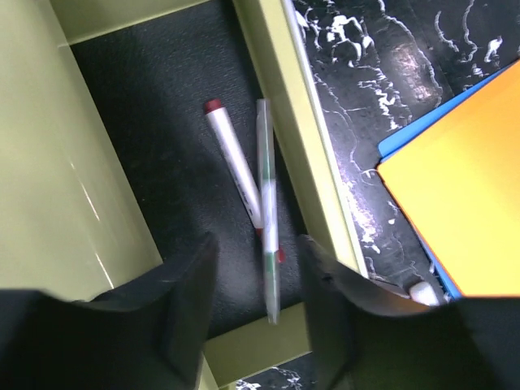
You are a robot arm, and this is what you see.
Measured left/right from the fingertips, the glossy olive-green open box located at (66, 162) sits 3 inches left.
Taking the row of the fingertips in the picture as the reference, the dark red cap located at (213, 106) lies above it.
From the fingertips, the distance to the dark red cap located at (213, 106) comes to 4 inches.
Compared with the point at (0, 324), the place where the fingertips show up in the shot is higher.
